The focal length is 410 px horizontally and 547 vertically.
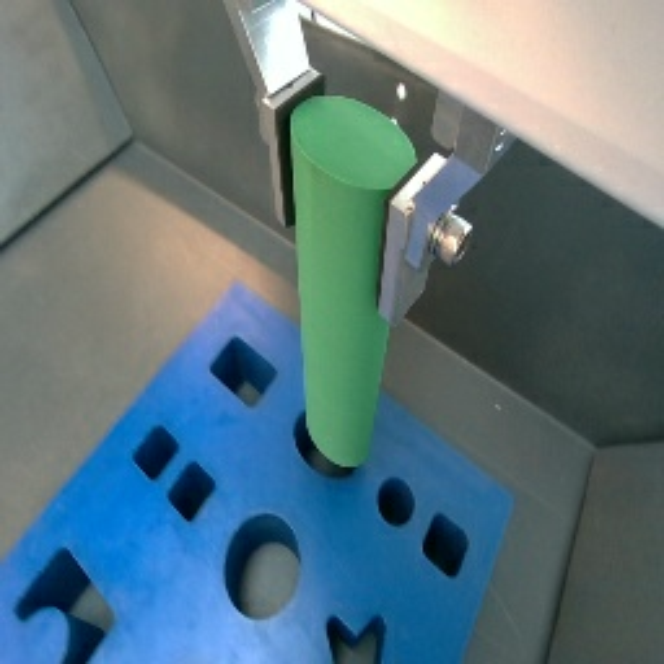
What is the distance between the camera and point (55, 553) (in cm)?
23.2

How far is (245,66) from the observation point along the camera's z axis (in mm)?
338

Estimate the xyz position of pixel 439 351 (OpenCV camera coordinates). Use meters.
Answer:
(0.101, 0.013, 0.355)

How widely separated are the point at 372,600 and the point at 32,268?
396mm

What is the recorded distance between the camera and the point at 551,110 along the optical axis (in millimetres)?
65

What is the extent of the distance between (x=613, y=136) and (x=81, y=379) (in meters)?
0.38

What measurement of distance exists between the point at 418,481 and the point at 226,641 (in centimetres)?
12.8

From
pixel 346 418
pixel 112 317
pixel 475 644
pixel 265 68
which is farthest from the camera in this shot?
pixel 112 317

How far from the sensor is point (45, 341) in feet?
1.18

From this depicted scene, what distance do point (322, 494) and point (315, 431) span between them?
2.03 inches

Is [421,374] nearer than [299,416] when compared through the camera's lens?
No

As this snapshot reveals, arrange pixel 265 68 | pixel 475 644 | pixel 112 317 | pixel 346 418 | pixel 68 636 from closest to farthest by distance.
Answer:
pixel 265 68, pixel 346 418, pixel 68 636, pixel 475 644, pixel 112 317

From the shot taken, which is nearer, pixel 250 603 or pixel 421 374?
pixel 250 603

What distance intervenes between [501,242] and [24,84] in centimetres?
49.5

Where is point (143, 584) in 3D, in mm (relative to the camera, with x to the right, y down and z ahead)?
(-101, 106, 224)

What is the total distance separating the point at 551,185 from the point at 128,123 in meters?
0.47

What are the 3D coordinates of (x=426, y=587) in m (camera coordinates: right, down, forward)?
(0.057, 0.107, 0.224)

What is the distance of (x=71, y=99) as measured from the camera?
17.91 inches

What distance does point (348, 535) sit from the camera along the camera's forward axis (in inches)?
9.31

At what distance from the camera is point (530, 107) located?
6.7cm

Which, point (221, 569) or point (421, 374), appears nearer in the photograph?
point (221, 569)

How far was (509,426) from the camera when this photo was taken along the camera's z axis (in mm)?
322

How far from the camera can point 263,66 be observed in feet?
0.40
